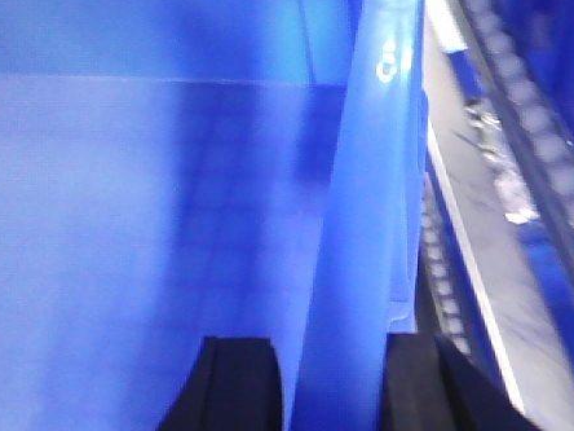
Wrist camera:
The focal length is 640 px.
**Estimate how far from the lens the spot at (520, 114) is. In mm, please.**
495mm

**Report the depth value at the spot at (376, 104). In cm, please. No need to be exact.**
14cm

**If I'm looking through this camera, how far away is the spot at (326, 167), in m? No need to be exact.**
0.34m

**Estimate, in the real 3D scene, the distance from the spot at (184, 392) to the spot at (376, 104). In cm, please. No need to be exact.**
7cm

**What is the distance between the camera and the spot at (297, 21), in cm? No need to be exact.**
33cm

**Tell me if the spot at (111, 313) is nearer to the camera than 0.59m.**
Yes

